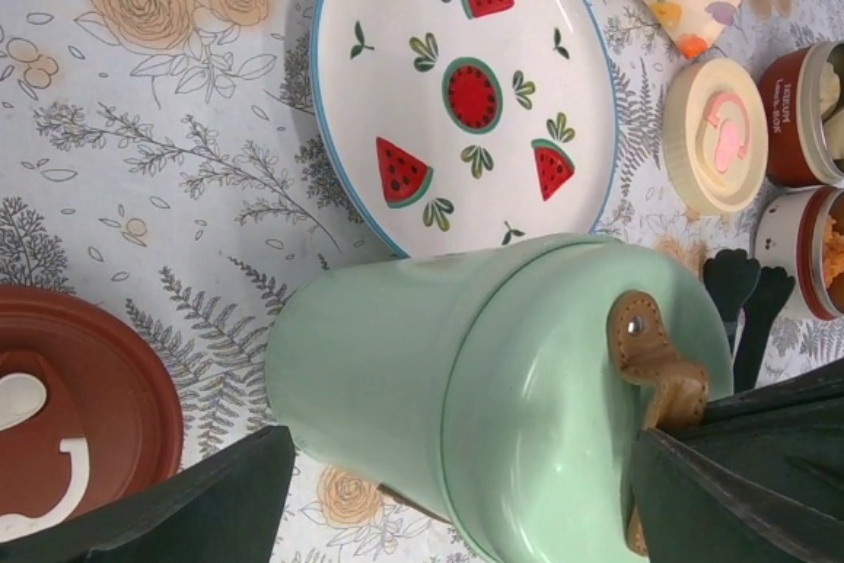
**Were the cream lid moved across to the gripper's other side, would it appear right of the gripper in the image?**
No.

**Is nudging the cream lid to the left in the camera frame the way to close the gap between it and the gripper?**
Yes.

